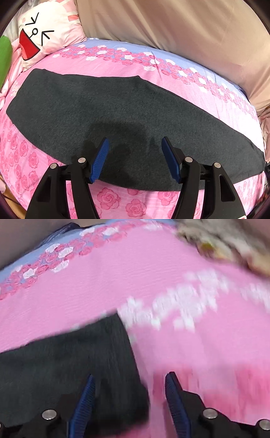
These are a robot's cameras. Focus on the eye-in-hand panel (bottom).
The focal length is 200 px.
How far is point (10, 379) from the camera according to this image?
0.178 meters

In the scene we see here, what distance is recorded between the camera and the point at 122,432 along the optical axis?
138 mm

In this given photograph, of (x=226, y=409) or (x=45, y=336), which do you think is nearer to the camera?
(x=226, y=409)

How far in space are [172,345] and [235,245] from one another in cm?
23.4

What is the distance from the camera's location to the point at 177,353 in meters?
0.172

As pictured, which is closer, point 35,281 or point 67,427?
point 67,427

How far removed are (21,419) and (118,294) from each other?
185mm

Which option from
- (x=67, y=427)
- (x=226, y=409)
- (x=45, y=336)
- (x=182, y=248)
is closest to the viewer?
(x=67, y=427)

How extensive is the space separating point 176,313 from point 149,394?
0.091m

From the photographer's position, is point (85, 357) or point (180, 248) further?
point (180, 248)

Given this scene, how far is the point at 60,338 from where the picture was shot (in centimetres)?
19.9

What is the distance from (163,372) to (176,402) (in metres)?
0.070

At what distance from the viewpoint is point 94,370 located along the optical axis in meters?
0.165

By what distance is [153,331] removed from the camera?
0.195 meters

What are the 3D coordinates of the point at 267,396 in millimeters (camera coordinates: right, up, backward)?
(103, -53, -119)

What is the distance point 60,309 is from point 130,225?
248 mm

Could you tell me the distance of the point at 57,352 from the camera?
0.615 ft

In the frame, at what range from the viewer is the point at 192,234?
1.100 ft

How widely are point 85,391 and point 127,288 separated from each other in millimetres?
173

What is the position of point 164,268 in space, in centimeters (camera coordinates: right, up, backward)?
(4.1, 8.3, -26.0)

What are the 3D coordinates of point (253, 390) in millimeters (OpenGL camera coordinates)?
(93, -49, -126)

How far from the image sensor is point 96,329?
195 mm

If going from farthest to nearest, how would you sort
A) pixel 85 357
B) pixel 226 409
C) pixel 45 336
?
pixel 45 336, pixel 85 357, pixel 226 409
